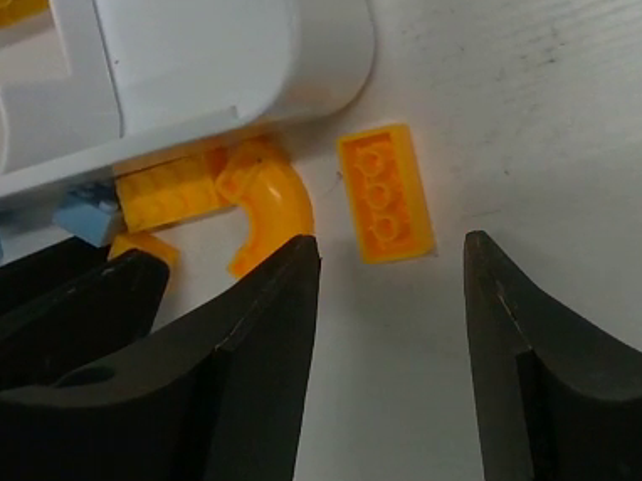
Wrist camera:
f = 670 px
Project the centers of the curved orange lego at 259,180 and the small blue brick at 91,214 onto the image's horizontal axis. Which end of the resulting interval, right or left, comes from the small blue brick at 91,214?
Answer:
Left.
Cutting a strip off one side of this photo to lose the curved orange lego at 259,180 but keep the small blue brick at 91,214, which side should I cut, right or left?
Answer:
Right.
